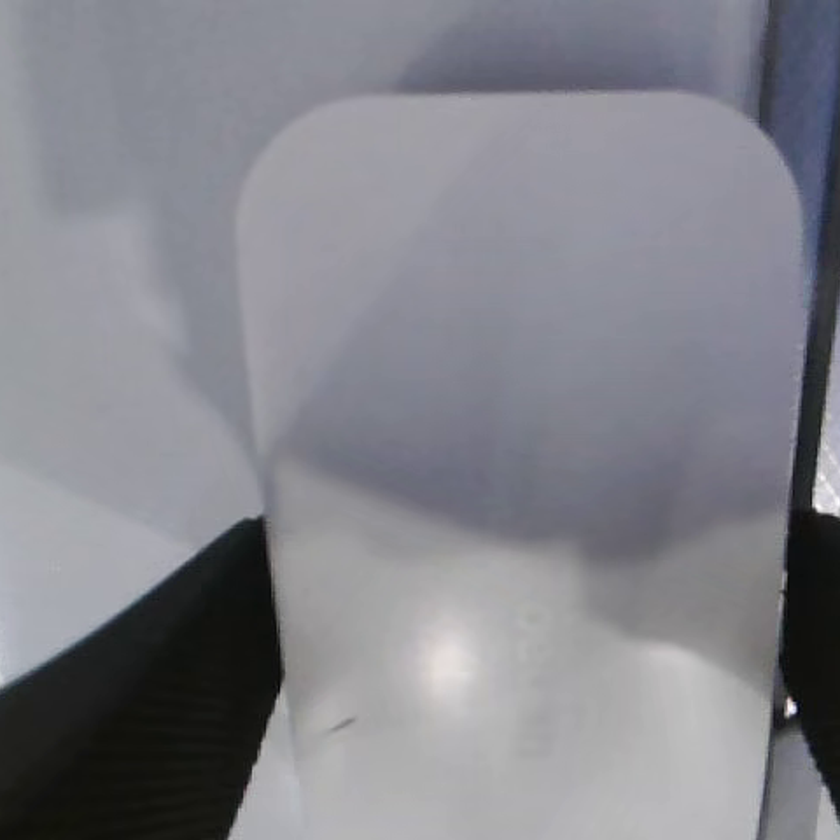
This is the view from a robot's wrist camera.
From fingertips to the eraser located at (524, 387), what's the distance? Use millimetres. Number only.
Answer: 32
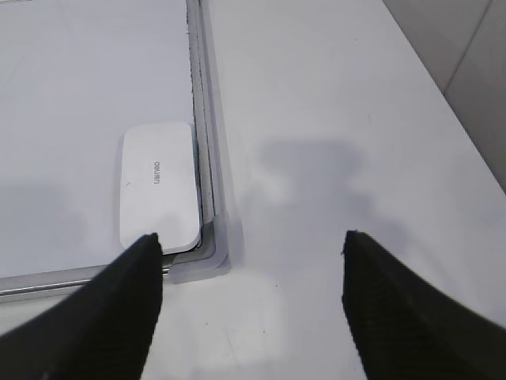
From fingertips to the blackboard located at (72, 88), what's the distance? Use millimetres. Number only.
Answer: 394
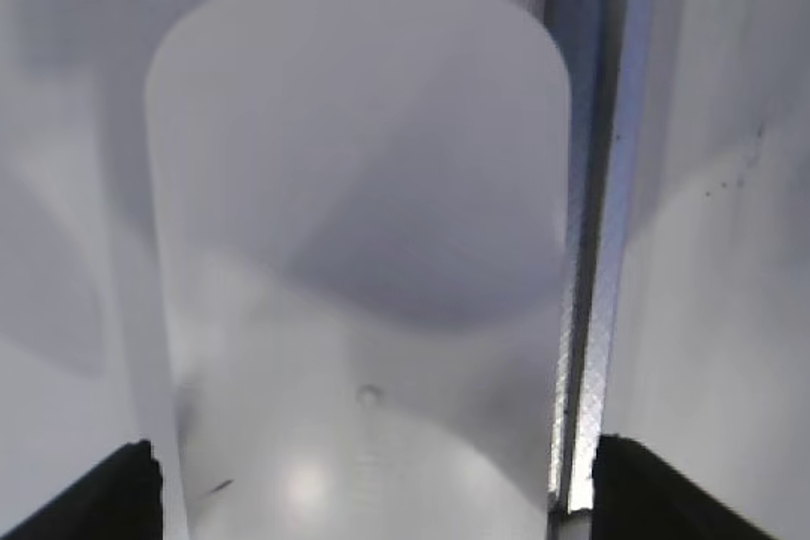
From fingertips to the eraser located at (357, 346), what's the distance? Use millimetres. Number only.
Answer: 23
